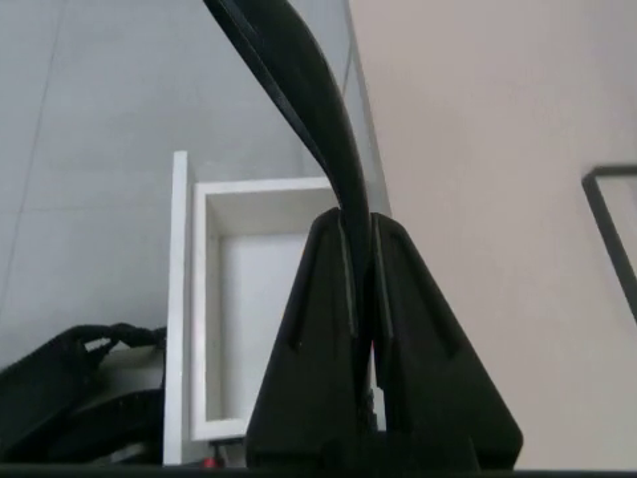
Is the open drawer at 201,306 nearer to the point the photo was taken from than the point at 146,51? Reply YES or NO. YES
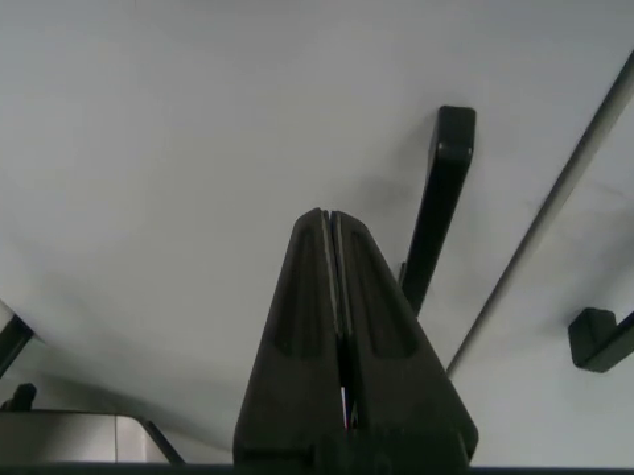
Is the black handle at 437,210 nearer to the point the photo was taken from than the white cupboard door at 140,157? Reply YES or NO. YES
